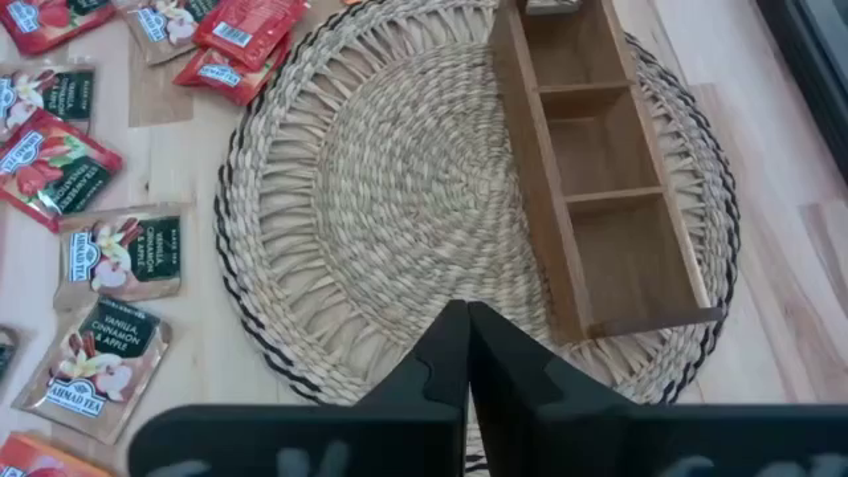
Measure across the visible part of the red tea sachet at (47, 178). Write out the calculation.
True size ~ 6.5 cm
Edge pixels: (26, 212), (78, 130)
Size in pixels = sqrt((78 - 26)**2 + (212 - 130)**2) = 97 px
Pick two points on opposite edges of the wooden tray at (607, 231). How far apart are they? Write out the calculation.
True size ~ 8.8 cm
Edge pixels: (520, 180), (657, 148)
Size in pixels = sqrt((657 - 520)**2 + (180 - 148)**2) = 141 px
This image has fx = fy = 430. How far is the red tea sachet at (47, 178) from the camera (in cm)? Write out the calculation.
Depth = focal length * true size / size in pixels = 430 * 6.5 / 97 = 28.8 cm
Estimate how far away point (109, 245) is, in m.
0.281
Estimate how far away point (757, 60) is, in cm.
36.7
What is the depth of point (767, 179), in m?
0.335
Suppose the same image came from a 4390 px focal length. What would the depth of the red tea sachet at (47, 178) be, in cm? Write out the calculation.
Depth = focal length * true size / size in pixels = 4390 * 6.5 / 97 = 294.2 cm
